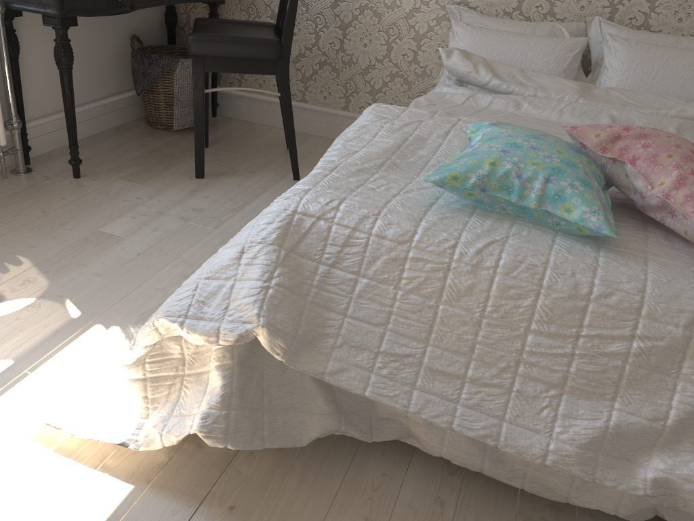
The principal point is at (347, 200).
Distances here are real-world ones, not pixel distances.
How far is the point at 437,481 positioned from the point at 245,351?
48cm

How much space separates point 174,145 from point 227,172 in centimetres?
41

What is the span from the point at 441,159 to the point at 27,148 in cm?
181

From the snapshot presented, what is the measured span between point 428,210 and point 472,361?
30 cm

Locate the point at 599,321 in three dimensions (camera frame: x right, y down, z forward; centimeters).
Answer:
(43, 21, 102)

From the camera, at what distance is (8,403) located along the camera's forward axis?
1.30m

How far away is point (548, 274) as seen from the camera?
106 centimetres

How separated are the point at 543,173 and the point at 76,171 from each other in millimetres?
1893

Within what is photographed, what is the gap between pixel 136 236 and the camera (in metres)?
2.01

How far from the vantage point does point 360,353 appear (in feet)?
3.64

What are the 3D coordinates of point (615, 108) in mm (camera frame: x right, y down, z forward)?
(889, -302, 1979)

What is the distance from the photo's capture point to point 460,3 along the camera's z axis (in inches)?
104

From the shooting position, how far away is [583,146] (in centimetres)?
126

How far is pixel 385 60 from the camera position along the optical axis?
2858 millimetres

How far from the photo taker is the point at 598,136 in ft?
4.05

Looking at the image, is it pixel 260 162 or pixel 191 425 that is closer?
pixel 191 425

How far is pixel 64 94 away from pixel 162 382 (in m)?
1.45

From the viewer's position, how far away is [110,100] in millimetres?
2886

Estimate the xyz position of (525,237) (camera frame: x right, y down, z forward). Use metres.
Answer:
(0.34, 0.07, 1.14)

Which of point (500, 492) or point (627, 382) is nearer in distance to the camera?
point (627, 382)

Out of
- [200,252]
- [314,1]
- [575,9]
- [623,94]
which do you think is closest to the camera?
[200,252]

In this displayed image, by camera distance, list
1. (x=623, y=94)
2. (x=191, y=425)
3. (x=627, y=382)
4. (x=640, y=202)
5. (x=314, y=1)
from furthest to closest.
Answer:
(x=314, y=1) > (x=623, y=94) > (x=640, y=202) > (x=191, y=425) > (x=627, y=382)

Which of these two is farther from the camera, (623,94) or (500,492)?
(623,94)
